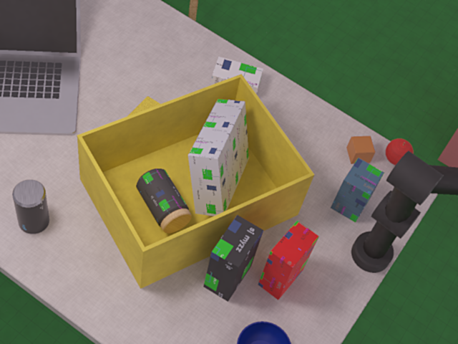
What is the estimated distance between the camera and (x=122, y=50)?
6.323 ft

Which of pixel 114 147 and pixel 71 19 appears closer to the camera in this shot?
pixel 114 147

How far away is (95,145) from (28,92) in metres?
0.297

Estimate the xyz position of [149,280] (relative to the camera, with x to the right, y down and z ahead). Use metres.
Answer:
(-0.164, 0.225, 1.571)

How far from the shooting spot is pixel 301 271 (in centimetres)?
164.1

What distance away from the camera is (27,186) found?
1.539 meters

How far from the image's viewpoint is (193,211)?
1.695 m

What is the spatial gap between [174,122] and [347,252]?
484 mm

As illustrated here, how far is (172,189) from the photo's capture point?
1.637 m

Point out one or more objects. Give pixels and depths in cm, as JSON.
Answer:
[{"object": "jar", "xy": [163, 200], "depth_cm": 161.5}]

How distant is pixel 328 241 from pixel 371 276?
12.1 centimetres

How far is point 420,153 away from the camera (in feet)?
9.503

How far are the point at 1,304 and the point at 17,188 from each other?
3.120 feet

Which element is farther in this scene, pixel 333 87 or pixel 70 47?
pixel 333 87

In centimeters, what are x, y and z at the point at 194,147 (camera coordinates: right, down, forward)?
(-7.1, -4.9, 155.1)

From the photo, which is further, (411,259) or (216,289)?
(411,259)

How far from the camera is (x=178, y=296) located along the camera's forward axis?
1.582 m

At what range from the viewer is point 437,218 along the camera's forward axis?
2744mm
